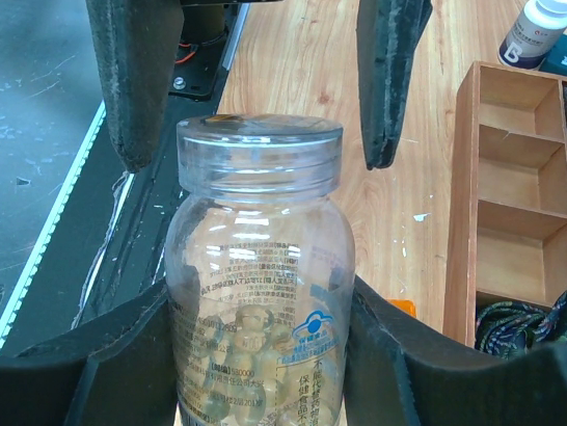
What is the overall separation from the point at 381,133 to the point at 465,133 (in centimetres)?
35.5

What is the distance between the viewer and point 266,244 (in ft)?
0.302

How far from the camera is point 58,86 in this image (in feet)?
1.497

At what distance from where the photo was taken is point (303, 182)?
3.61 inches

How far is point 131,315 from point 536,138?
1.339 feet

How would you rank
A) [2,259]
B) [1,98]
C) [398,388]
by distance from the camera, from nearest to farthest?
[398,388] → [2,259] → [1,98]

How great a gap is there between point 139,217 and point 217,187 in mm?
320

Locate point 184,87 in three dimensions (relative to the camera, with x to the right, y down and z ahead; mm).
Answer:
(-111, -140, 455)

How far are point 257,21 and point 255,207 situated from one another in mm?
493

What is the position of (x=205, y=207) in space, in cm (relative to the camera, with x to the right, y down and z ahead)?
(-1.9, -0.1, 9.6)

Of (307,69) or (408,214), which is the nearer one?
(408,214)

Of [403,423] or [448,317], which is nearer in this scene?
[403,423]

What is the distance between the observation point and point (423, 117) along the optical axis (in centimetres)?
45.2

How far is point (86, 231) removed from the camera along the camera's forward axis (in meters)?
0.376

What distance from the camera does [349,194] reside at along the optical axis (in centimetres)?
40.4

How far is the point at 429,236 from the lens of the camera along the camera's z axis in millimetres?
385

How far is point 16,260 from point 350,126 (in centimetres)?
35.4

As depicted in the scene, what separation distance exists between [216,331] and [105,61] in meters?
0.064

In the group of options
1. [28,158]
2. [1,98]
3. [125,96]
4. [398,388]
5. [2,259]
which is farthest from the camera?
[1,98]

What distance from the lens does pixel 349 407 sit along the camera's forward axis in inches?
4.46

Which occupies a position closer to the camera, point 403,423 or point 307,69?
point 403,423

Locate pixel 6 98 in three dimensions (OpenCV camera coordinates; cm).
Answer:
(-30.8, -12.8, 44.7)

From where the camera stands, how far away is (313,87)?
469 mm
